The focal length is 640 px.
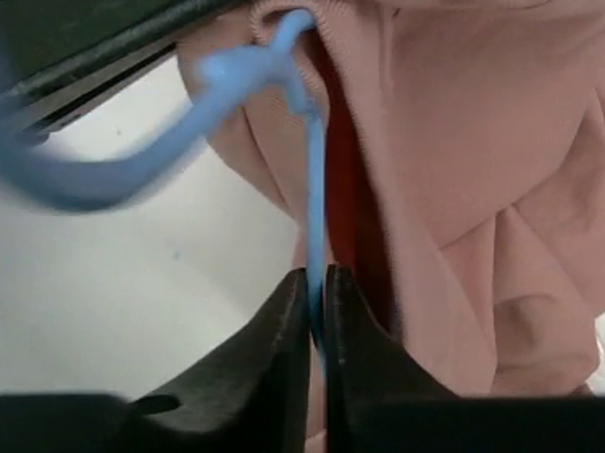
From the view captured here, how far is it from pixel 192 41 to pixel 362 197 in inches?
2.09

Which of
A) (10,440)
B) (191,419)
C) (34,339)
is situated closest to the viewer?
(10,440)

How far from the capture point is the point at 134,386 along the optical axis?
0.329 meters

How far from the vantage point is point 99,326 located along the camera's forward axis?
0.342 meters

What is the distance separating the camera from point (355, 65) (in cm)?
12.4

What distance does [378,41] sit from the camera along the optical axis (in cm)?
13.1

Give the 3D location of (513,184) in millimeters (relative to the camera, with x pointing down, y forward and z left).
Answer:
(-17, 247, -83)

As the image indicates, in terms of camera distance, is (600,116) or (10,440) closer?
(10,440)

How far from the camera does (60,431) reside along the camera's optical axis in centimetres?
3.5

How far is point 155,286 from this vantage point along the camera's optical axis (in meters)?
0.339

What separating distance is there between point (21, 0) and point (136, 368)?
0.838 ft

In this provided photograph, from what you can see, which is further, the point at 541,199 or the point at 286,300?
the point at 541,199

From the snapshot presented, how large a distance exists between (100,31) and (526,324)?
0.212 m

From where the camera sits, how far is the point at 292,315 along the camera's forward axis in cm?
11.4

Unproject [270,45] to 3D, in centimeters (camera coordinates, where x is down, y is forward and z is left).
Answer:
(-3.2, 11.1, 0.6)

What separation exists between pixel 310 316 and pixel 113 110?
27.9 centimetres

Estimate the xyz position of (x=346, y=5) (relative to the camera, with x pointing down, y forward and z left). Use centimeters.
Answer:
(-4.2, 11.9, -0.8)

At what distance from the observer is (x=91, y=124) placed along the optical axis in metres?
0.374

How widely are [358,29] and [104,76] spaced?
1.91 inches

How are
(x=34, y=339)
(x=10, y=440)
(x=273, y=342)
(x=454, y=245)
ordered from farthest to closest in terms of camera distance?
(x=34, y=339), (x=454, y=245), (x=273, y=342), (x=10, y=440)

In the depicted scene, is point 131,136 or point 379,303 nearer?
point 379,303

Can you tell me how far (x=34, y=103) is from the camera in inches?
4.08

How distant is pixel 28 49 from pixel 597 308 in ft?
0.812
